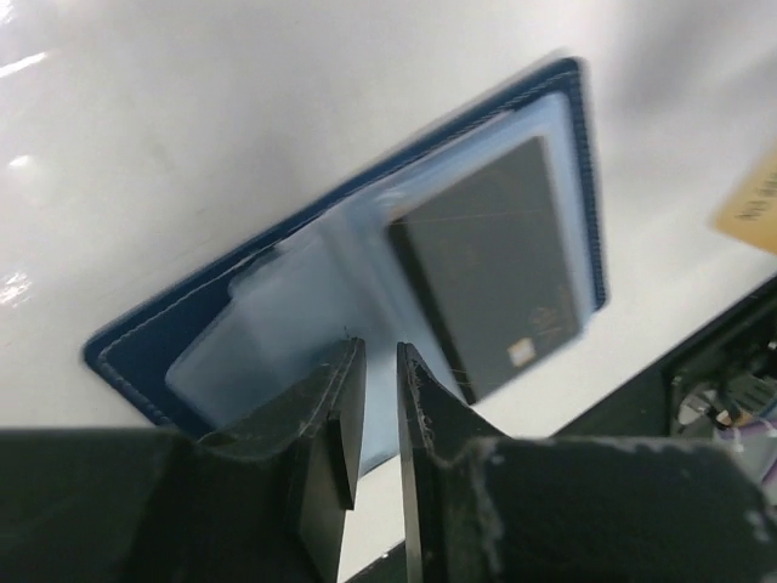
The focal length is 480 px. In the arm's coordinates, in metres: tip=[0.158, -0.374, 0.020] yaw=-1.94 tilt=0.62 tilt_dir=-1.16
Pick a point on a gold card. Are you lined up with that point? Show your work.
Gold card: pixel (746, 218)
Where the gripper would land, going straight down: (376, 344)
Offset right in the image: about 0.082 m
Offset up in the image: about 0.046 m
Image right, in the arm's axes = (cos(yaw), sin(yaw)) = (cos(-1.94), sin(-1.94)) = (-0.361, -0.933)
Image up, in the arm's axes = (-sin(yaw), cos(yaw)) = (0.933, -0.361)
Move = offset right * image right + offset up * image up = 0.082 * (-0.361, -0.933) + 0.046 * (0.933, -0.361) = (0.013, -0.093) m
New position = tip + move = (0.158, -0.374) + (0.013, -0.093) = (0.171, -0.467) m
Distance to move = sqrt(0.013^2 + (-0.093)^2) = 0.094 m
Lined up (within 0.02 m)? 0.094 >= 0.02, so no
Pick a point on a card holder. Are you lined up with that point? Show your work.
Card holder: pixel (134, 352)
Where the gripper would land, going straight down: (376, 344)
Offset right in the image: about -0.067 m
Offset up in the image: about 0.014 m
Image right, in the arm's axes = (cos(yaw), sin(yaw)) = (cos(-1.94), sin(-1.94)) = (-0.361, -0.933)
Image up, in the arm's axes = (-sin(yaw), cos(yaw)) = (0.933, -0.361)
Move = offset right * image right + offset up * image up = -0.067 * (-0.361, -0.933) + 0.014 * (0.933, -0.361) = (0.037, 0.057) m
New position = tip + move = (0.158, -0.374) + (0.037, 0.057) = (0.195, -0.317) m
Distance to move = sqrt(0.037^2 + 0.057^2) = 0.068 m
Lined up (within 0.02 m)? 0.068 >= 0.02, so no
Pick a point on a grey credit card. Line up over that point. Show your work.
Grey credit card: pixel (478, 249)
Where the gripper would land, going straight down: (376, 344)
Offset right in the image: about 0.033 m
Offset up in the image: about 0.029 m
Image right, in the arm's axes = (cos(yaw), sin(yaw)) = (cos(-1.94), sin(-1.94)) = (-0.361, -0.933)
Image up, in the arm's axes = (-sin(yaw), cos(yaw)) = (0.933, -0.361)
Move = offset right * image right + offset up * image up = 0.033 * (-0.361, -0.933) + 0.029 * (0.933, -0.361) = (0.015, -0.041) m
New position = tip + move = (0.158, -0.374) + (0.015, -0.041) = (0.173, -0.415) m
Distance to move = sqrt(0.015^2 + (-0.041)^2) = 0.044 m
Lined up before the move (within 0.02 m)? 0.044 >= 0.02, so no
